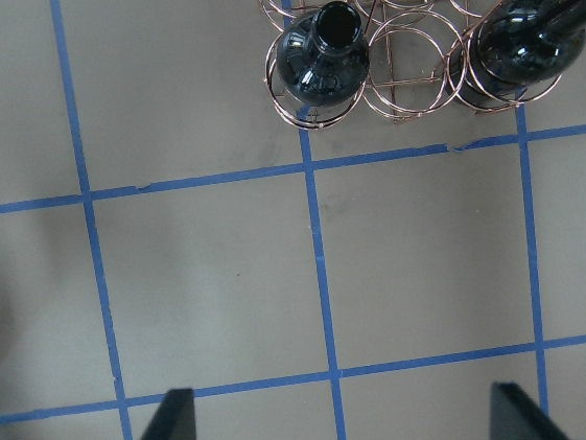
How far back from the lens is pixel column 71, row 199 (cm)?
It's about 53.7 centimetres away.
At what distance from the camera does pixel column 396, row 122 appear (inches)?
20.8 inches.
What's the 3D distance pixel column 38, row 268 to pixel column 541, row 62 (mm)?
Close to 531 millimetres.
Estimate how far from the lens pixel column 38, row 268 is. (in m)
That's 0.545 metres.
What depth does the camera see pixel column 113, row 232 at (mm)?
It's about 541 millimetres away.
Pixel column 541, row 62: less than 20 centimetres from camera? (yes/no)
No
